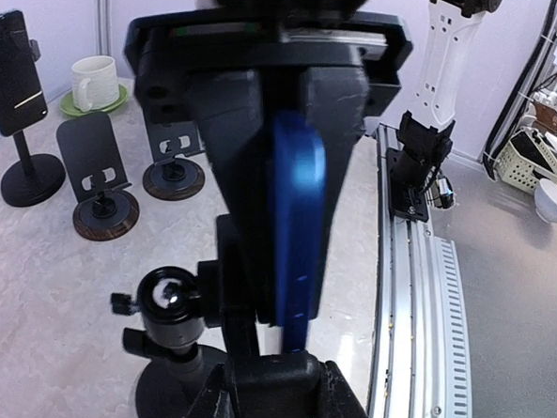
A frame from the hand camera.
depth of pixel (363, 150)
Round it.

Roughly 64cm from the viewpoint.

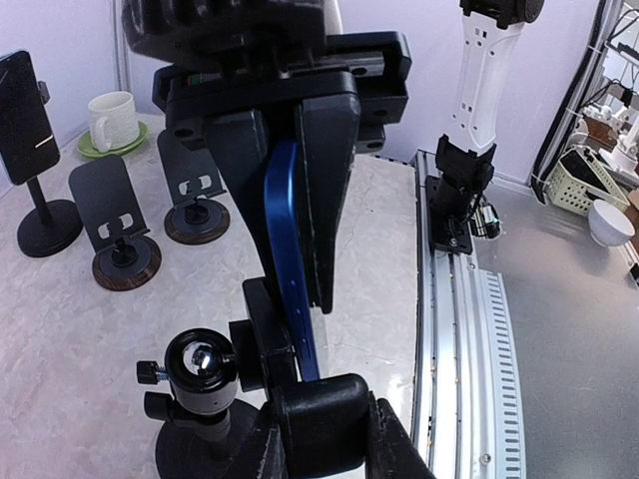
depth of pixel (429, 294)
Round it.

Roughly 44cm from the viewpoint.

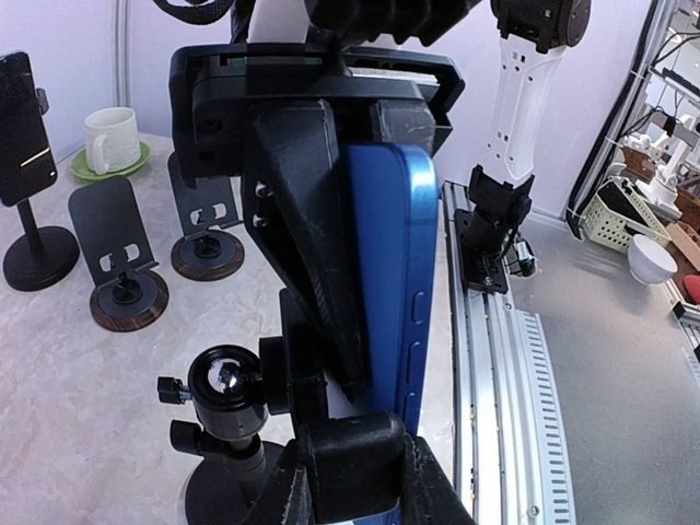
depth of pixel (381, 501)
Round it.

Roughly 8cm from the viewpoint.

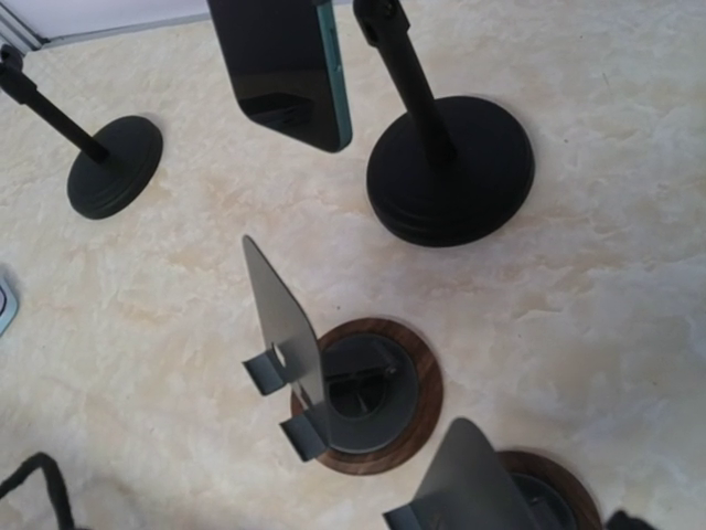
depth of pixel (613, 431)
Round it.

Roughly 27cm from the viewpoint.

